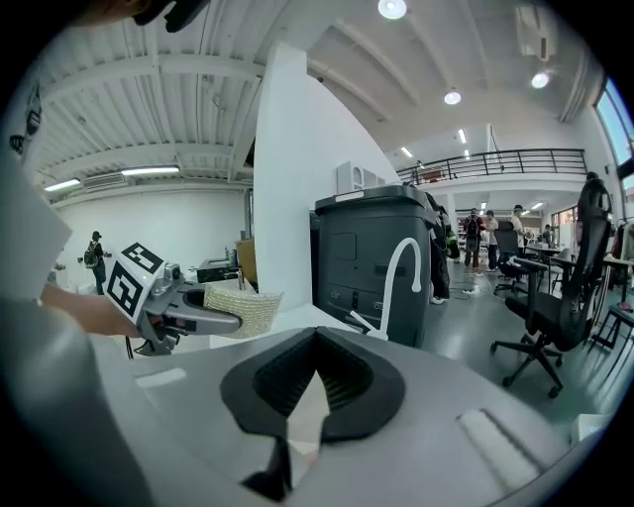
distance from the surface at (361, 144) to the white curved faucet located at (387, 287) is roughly 2.733 meters
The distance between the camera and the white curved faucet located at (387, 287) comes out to 0.295 meters.
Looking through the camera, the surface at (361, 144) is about 2.148 meters away.
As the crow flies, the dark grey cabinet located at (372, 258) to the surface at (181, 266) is 3.918 meters.
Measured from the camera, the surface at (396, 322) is 0.541 meters away.
